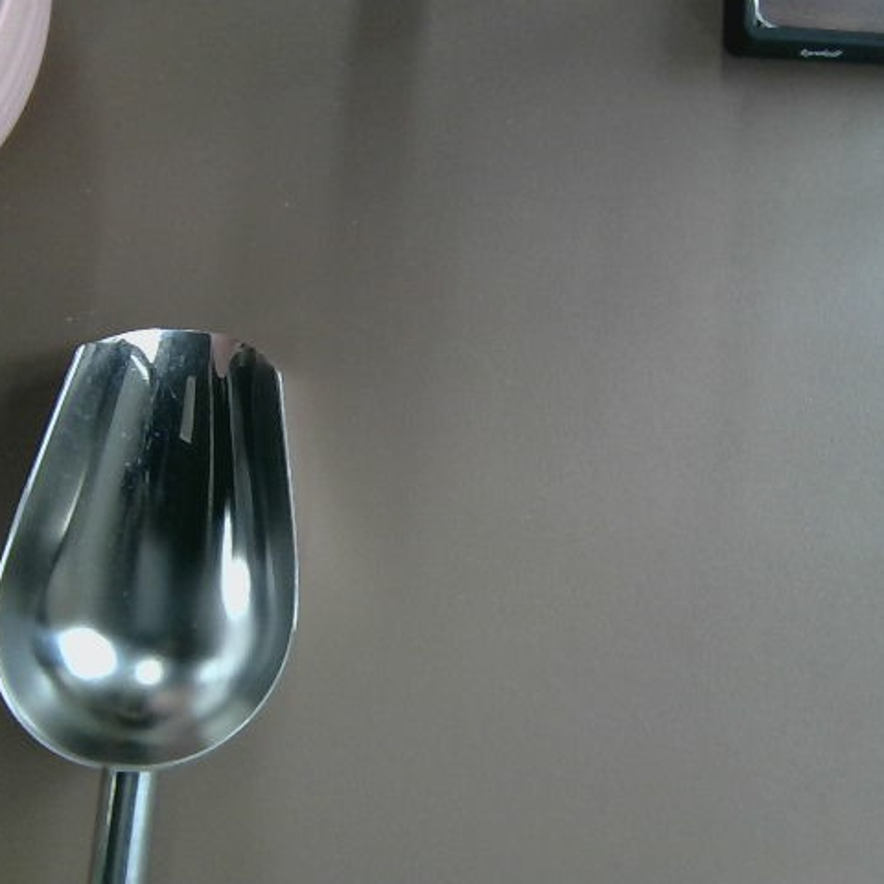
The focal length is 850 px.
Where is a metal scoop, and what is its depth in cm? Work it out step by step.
Pixel: (144, 599)
Opposite edges: (95, 765), (226, 339)
Size in pixels = √((226 - 95)² + (765 - 339)²) = 446 px
Real size ≈ 14.7 cm
Depth = focal length · real size / size in pixels = 850 · 14.7 / 446 = 28.0 cm
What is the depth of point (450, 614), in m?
0.323
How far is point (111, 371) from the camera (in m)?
0.291
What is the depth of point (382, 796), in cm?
32.2
